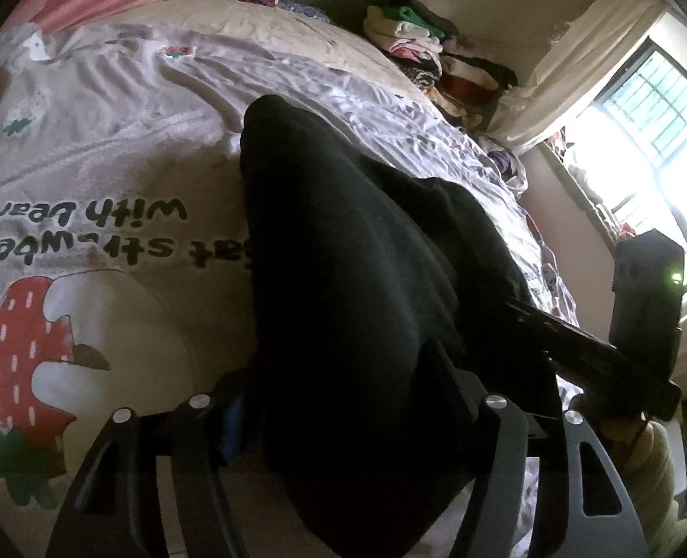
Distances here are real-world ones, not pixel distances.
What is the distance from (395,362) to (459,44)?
189.0cm

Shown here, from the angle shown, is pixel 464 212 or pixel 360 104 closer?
pixel 464 212

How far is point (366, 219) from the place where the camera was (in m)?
0.124

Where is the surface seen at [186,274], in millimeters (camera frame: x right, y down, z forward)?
(-84, -2, 135)

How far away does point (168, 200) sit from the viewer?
0.491 ft

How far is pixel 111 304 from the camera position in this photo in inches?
4.13

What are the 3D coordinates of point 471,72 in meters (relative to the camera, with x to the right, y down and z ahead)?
(0.771, -1.249, 1.254)

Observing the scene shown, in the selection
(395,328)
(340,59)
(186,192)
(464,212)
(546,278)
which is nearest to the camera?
(395,328)

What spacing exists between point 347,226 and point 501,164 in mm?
1633

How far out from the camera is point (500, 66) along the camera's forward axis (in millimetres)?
1299

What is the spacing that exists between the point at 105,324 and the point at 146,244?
51 millimetres

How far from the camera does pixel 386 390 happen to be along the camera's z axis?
8.3 cm

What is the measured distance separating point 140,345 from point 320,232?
0.326ft

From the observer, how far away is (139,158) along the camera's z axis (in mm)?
150

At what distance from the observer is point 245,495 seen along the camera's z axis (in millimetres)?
95

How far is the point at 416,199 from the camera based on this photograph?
0.190 meters

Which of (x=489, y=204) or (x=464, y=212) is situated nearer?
(x=464, y=212)

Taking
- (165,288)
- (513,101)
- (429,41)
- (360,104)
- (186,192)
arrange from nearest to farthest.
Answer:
1. (165,288)
2. (186,192)
3. (360,104)
4. (429,41)
5. (513,101)

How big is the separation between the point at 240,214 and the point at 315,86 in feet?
1.032

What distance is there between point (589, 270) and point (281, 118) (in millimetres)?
1801

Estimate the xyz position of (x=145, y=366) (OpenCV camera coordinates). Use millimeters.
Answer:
(-91, 40, 102)

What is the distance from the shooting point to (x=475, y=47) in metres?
1.178

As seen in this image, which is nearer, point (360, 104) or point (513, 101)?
point (360, 104)
